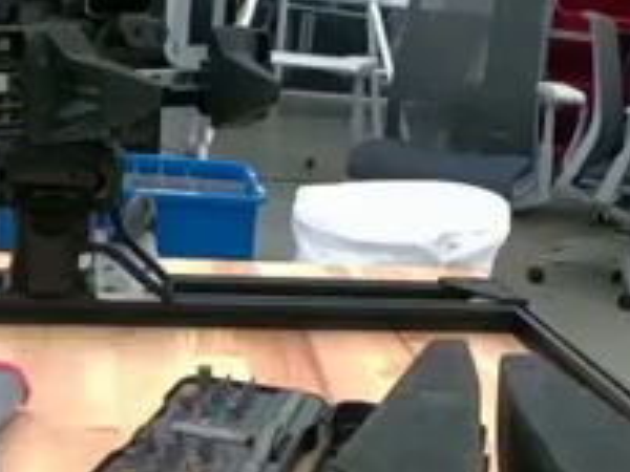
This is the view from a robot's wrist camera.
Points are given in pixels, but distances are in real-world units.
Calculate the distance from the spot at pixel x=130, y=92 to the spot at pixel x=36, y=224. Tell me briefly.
Around 246 mm.
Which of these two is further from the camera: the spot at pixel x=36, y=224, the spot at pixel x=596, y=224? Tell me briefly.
It's the spot at pixel x=596, y=224.
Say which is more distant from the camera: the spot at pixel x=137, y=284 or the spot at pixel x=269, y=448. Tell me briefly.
The spot at pixel x=137, y=284 is the farther one.
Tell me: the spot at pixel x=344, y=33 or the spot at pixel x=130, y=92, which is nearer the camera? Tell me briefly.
The spot at pixel x=130, y=92 is closer to the camera.
